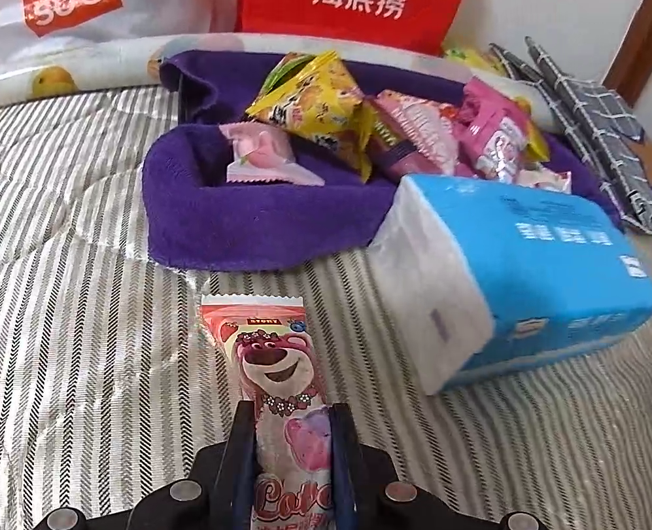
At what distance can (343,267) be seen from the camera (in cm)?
20.3

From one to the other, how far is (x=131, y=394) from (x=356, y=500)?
0.105 m

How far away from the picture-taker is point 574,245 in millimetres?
167

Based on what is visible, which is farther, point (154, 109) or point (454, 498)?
point (154, 109)

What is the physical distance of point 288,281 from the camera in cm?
19.1

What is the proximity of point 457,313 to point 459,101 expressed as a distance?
31.0cm

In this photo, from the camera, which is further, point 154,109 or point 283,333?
point 154,109

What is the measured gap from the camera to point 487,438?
15.4 cm

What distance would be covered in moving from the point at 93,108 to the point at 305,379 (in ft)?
0.966

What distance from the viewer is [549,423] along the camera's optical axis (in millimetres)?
166

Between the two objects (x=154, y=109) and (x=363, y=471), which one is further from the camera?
(x=154, y=109)

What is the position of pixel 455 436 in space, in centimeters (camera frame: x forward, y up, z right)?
(15.2, -7.0, 5.6)

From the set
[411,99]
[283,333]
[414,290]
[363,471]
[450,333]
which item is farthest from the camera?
[411,99]

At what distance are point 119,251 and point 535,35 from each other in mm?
664

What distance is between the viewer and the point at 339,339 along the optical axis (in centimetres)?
17.4

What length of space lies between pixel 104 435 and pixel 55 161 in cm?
19.6

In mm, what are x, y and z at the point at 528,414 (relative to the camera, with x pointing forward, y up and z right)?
(166, -68, 99)

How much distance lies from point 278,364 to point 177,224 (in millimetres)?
88

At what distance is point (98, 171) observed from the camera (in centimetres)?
22.1

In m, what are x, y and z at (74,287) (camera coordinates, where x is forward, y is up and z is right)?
(0.162, -0.008, -0.117)

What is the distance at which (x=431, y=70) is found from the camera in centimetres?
36.6

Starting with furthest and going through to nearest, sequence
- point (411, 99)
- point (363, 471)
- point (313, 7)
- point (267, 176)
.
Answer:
point (313, 7)
point (411, 99)
point (267, 176)
point (363, 471)

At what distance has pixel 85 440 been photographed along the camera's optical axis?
0.119 m
